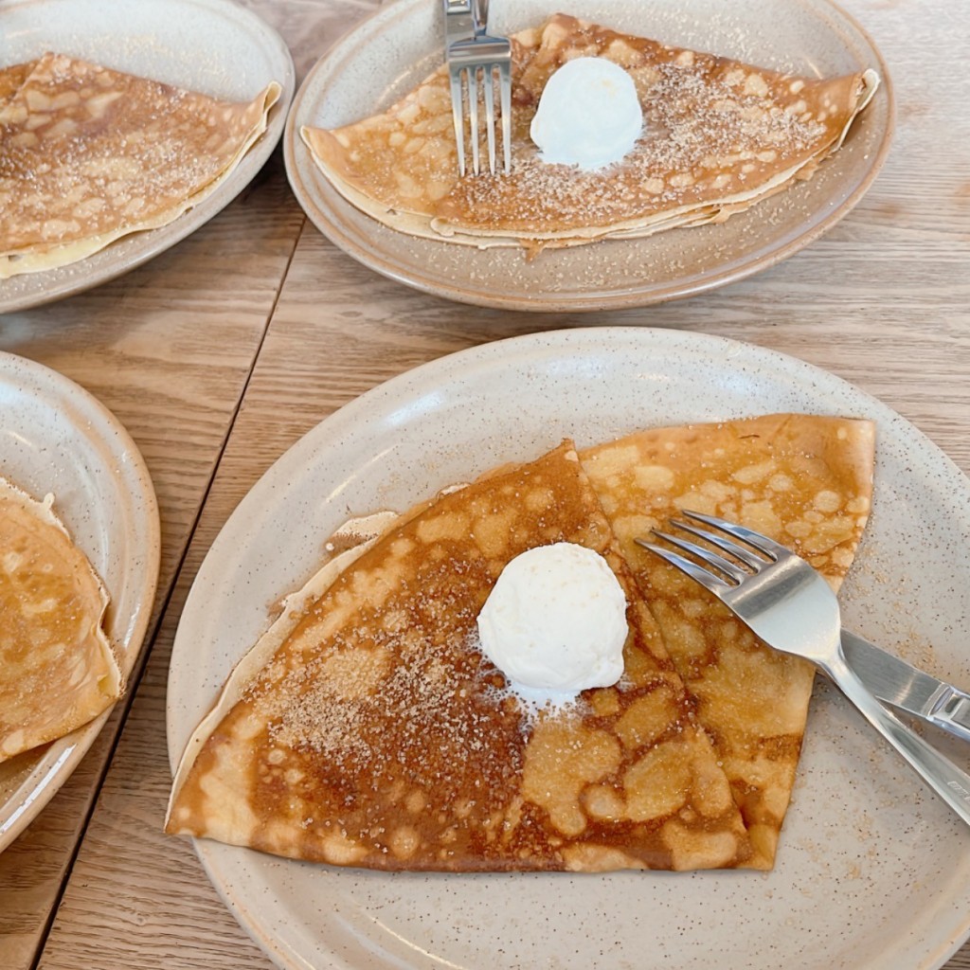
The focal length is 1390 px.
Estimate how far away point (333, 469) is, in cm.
47.0
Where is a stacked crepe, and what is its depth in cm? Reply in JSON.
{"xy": [453, 726], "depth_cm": 41.4}
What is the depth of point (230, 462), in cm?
50.7
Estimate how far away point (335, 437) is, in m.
0.47
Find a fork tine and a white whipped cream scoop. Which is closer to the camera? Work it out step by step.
Fork tine: pixel (507, 112), depth ≈ 57.0 cm
White whipped cream scoop: pixel (556, 621), depth ≈ 40.2 cm
Comparison: 40.2 < 57.0
Answer: white whipped cream scoop
